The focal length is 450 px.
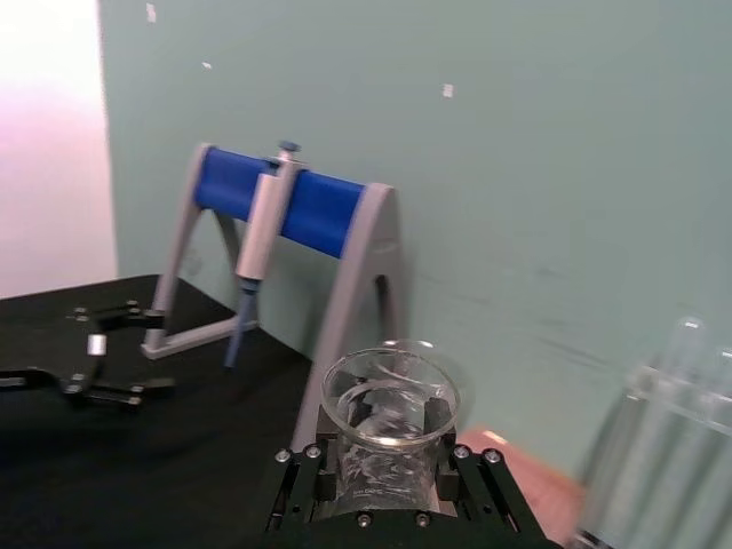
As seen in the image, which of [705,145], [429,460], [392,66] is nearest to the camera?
[429,460]

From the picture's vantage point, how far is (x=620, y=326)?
35.9 centimetres

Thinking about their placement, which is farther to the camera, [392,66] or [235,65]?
[235,65]

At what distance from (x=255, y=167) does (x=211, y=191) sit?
0.083m

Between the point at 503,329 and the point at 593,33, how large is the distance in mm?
255

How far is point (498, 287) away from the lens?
425 millimetres

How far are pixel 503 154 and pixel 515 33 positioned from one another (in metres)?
0.099

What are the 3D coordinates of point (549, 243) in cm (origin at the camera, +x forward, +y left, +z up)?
(38.5, -16.0, 2.7)

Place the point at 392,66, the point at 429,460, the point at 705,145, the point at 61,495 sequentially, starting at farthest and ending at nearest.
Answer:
1. the point at 392,66
2. the point at 61,495
3. the point at 705,145
4. the point at 429,460

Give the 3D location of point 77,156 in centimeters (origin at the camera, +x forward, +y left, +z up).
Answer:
(94.7, 60.7, 25.2)

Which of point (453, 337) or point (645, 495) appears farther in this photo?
point (453, 337)

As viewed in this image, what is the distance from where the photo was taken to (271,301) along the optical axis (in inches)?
26.55

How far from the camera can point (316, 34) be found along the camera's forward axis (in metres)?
0.522

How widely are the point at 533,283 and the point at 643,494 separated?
19.4 centimetres

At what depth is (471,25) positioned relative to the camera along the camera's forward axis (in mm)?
397

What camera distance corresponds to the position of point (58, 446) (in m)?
0.421

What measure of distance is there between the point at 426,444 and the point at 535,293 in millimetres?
298

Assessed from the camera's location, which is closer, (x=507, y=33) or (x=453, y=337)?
(x=507, y=33)

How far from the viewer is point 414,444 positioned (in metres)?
0.137

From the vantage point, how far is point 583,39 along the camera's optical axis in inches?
13.38

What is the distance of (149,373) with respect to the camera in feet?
1.810

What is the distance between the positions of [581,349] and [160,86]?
780 millimetres

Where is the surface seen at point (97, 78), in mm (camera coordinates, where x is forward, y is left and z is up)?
(930, 553, 410)
